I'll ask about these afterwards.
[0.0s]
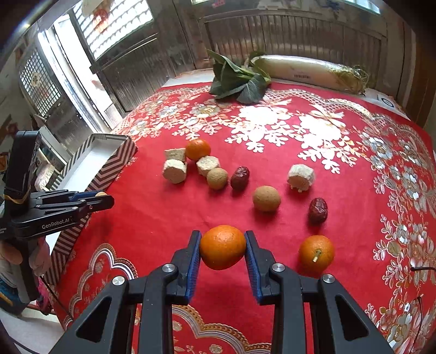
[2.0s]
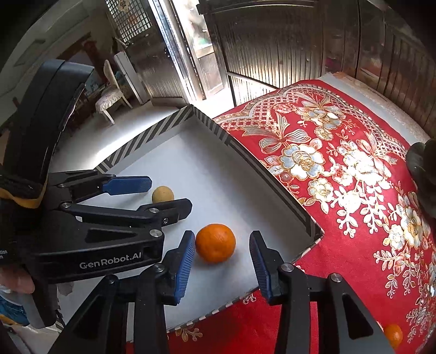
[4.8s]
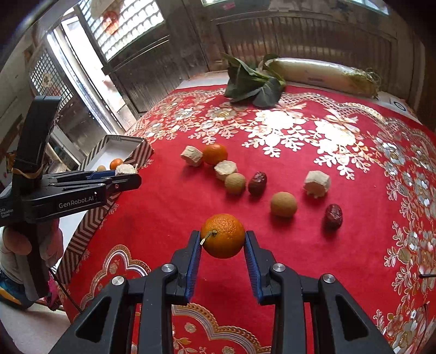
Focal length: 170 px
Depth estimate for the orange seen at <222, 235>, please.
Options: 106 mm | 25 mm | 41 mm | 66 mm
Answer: 106 mm
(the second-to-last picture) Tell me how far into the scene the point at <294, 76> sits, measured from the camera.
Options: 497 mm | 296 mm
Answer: 497 mm
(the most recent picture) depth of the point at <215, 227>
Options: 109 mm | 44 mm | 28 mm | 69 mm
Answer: 109 mm
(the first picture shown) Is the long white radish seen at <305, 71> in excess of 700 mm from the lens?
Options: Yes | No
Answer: No
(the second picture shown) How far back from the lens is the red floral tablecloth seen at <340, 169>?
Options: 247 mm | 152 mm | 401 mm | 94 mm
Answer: 152 mm
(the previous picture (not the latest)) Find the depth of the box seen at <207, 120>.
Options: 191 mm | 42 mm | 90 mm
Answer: 191 mm
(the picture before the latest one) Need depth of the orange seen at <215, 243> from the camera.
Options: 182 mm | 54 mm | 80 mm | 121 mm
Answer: 121 mm
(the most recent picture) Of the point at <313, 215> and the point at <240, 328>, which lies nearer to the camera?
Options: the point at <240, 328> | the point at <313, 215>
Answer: the point at <240, 328>
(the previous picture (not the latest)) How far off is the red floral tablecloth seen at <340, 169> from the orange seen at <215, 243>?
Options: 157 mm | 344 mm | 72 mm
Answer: 157 mm
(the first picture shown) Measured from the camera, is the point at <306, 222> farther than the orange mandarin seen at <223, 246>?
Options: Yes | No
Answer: Yes
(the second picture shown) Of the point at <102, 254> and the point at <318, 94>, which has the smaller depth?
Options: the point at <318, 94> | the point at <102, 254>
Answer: the point at <102, 254>
